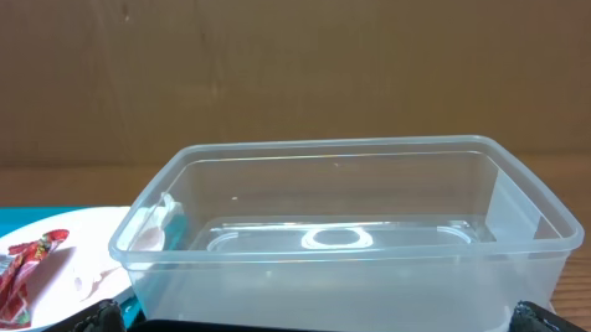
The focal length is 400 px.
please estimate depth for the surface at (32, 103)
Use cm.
62.6
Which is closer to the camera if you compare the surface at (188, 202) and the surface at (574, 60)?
surface at (188, 202)
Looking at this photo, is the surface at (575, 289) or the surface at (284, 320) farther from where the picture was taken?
surface at (575, 289)
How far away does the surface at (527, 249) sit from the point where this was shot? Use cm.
23.5
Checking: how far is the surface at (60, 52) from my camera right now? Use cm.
58.7
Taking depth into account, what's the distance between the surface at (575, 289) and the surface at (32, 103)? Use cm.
73.2
